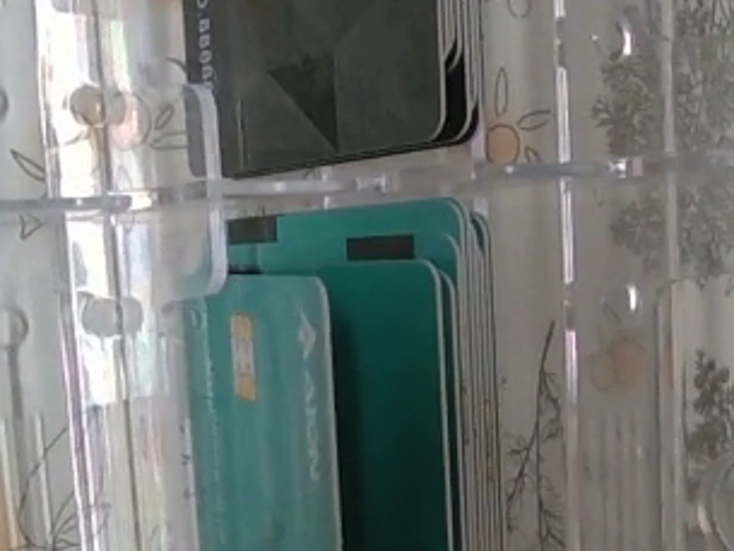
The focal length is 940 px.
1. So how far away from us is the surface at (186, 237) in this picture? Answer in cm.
It's roughly 17.0 centimetres from the lens.
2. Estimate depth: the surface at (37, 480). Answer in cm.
About 15.7 centimetres from the camera.
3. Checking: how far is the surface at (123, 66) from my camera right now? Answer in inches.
Looks like 6.5 inches.
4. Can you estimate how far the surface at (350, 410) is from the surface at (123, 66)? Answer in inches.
3.4 inches or so.
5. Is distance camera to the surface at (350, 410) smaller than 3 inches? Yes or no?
No
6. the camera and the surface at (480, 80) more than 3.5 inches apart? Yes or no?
Yes
